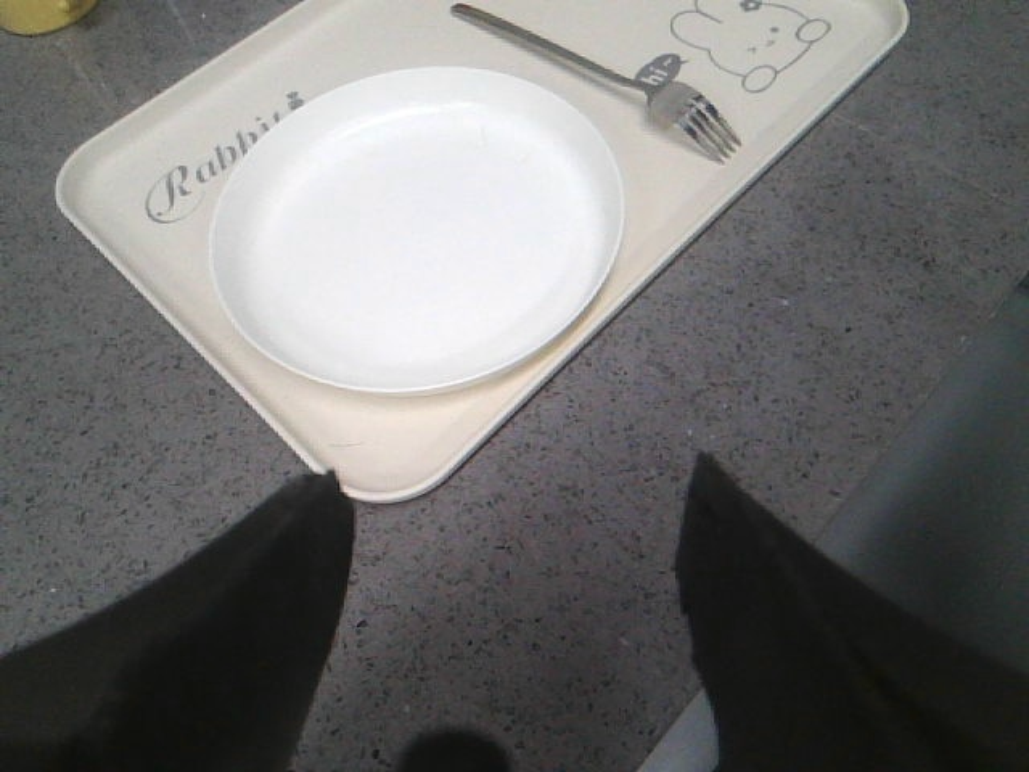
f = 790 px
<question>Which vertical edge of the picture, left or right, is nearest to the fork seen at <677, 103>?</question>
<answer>Right</answer>
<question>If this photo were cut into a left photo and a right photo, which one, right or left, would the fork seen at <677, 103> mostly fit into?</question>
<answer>Right</answer>
